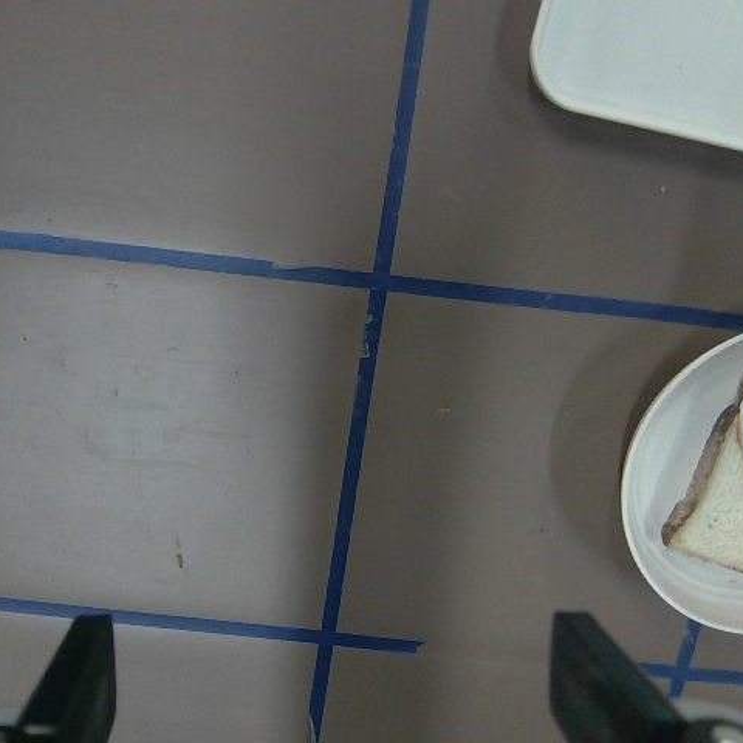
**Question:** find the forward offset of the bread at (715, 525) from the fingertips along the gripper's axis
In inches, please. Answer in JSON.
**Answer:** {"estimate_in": 10.8}

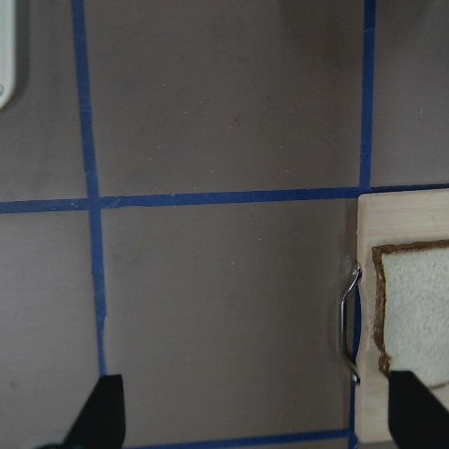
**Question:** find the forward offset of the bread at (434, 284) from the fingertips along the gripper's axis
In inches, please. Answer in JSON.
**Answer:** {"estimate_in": 8.6}

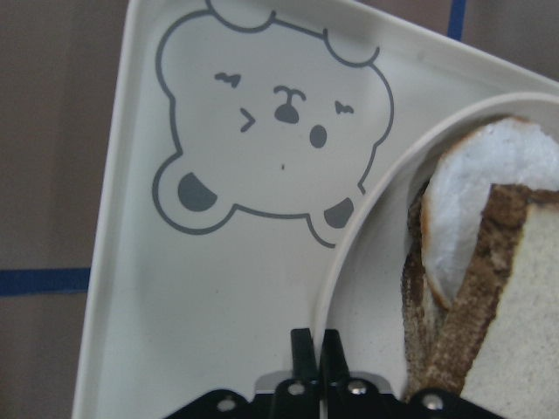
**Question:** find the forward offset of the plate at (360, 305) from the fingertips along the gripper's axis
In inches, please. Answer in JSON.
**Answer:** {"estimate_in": 1.4}

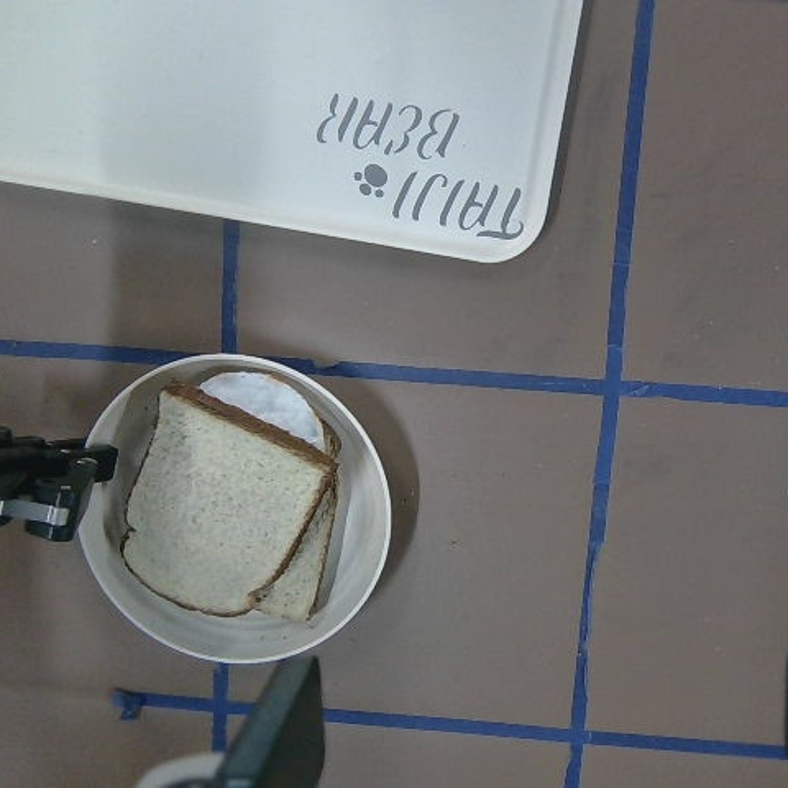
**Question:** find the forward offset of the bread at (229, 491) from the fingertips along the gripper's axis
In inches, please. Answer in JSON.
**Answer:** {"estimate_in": 11.6}

